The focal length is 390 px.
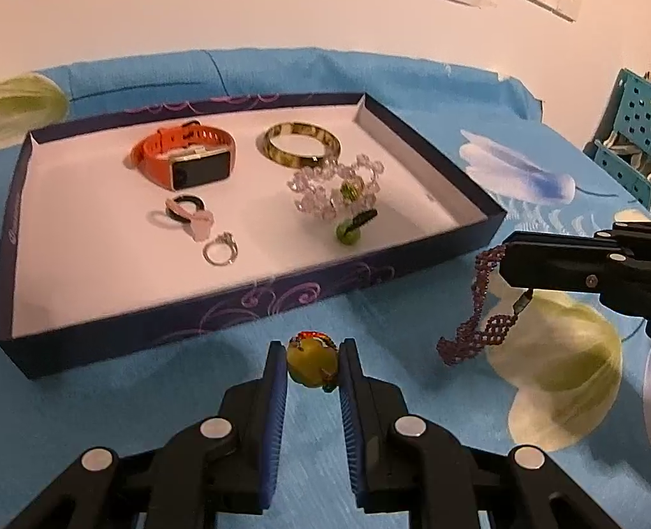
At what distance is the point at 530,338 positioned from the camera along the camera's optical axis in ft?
0.706

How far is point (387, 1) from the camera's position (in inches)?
14.81

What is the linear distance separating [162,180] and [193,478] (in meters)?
0.212

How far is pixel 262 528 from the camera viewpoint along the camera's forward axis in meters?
0.123

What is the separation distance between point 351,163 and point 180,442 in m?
0.264

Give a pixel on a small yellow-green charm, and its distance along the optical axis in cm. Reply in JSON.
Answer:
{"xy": [310, 366], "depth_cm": 12.3}

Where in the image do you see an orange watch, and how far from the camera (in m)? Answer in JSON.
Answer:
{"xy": [184, 154], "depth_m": 0.231}

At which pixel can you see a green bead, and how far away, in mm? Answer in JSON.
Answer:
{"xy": [347, 234], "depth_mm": 234}

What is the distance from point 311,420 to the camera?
0.159 meters

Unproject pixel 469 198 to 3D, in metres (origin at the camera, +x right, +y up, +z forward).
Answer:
(0.106, 0.048, 0.273)

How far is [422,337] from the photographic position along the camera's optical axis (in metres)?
0.202

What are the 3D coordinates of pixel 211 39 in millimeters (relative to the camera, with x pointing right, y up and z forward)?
(-110, 221, 328)

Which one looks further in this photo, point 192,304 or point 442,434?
point 192,304

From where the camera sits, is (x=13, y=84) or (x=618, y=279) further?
(x=13, y=84)

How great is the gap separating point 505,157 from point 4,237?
445 millimetres

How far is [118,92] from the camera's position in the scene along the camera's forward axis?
29.9 centimetres

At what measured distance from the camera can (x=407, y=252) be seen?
0.210 metres

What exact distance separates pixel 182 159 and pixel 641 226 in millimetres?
267

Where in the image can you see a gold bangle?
(299, 145)

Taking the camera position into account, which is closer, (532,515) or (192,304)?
(532,515)

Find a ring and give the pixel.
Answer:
(220,249)

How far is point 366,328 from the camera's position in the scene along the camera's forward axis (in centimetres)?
19.9

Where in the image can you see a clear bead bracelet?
[338, 185]
